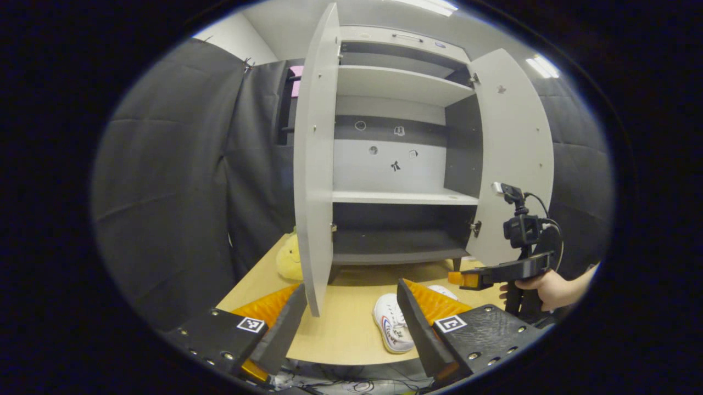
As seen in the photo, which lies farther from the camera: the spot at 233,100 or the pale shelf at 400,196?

the spot at 233,100

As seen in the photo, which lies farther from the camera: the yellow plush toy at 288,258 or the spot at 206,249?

the spot at 206,249

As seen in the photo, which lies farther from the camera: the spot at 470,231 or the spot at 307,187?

the spot at 470,231

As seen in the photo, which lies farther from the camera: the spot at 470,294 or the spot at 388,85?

the spot at 388,85

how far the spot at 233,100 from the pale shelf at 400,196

117.5 centimeters

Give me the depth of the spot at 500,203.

35.6 centimeters

